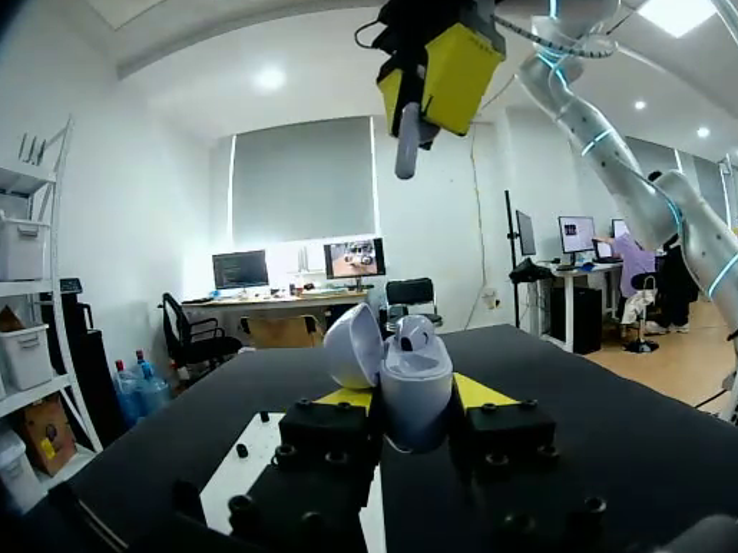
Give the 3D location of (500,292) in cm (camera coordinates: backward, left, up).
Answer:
(-281.3, -130.8, -17.5)

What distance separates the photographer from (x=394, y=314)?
199.6 cm

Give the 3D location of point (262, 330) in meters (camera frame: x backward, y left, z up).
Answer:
(-1.579, 0.589, -0.295)

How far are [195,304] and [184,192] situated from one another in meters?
1.091

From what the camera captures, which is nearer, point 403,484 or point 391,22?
point 391,22

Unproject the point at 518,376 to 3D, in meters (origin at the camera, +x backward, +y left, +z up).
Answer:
(-0.386, -0.212, -0.150)

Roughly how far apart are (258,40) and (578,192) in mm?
3303

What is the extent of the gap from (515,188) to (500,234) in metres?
0.490

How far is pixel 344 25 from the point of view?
1426 millimetres

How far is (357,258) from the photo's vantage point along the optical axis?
8.315 feet

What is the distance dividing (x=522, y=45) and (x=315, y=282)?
269.6 cm

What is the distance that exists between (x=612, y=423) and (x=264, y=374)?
548 mm

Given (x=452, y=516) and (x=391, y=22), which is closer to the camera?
(x=391, y=22)

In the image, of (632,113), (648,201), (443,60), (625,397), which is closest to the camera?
(443,60)

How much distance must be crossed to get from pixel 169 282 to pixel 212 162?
4.803ft

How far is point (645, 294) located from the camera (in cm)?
155.9

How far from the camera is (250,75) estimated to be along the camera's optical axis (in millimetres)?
1858

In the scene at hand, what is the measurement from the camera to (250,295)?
249.8cm

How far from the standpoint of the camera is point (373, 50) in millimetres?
1733

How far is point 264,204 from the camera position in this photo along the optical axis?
2893 millimetres

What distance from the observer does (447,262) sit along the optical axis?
2832mm

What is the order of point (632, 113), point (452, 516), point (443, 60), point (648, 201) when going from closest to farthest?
1. point (443, 60)
2. point (452, 516)
3. point (648, 201)
4. point (632, 113)

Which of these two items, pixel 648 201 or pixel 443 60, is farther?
pixel 648 201
